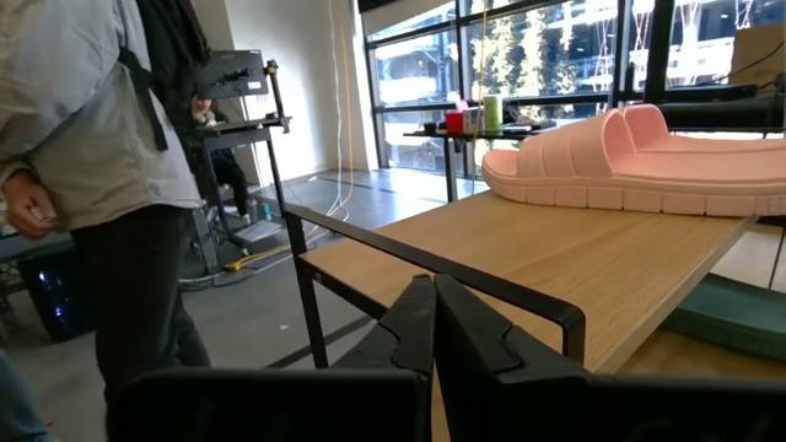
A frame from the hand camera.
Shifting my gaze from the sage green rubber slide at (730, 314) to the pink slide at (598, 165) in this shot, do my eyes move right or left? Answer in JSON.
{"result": "left"}
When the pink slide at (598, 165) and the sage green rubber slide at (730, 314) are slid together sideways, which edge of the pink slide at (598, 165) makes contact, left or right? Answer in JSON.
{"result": "right"}
